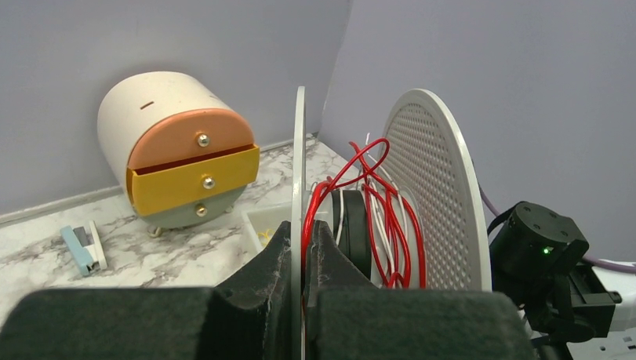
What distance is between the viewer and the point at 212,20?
656 mm

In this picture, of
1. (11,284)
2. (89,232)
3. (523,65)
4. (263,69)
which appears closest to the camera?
(11,284)

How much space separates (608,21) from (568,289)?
0.479 metres

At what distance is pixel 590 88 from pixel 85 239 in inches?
35.84

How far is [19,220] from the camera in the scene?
1.969ft

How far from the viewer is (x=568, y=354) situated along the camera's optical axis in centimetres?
43.0

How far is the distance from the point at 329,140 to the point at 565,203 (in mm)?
647

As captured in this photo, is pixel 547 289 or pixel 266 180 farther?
pixel 266 180

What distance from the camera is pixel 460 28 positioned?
71.2cm

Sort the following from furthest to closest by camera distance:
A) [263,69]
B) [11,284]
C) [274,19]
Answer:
[263,69] → [274,19] → [11,284]

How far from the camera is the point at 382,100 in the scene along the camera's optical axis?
0.904 metres

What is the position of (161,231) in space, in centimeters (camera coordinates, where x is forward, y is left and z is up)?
(63.9, 29.5, -9.8)

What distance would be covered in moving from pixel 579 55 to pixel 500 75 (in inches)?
5.19

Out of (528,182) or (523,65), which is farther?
(528,182)

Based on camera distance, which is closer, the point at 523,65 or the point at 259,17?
the point at 523,65

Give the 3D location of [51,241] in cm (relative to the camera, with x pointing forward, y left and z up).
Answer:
(57.8, 45.6, -10.6)

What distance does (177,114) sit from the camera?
51.6 centimetres

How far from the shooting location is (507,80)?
677 millimetres

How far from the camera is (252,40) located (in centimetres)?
74.5

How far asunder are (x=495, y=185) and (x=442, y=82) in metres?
0.262

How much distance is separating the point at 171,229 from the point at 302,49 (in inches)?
20.80

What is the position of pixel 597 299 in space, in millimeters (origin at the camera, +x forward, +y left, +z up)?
(336, -285, -121)

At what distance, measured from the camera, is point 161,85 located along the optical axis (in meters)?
0.584
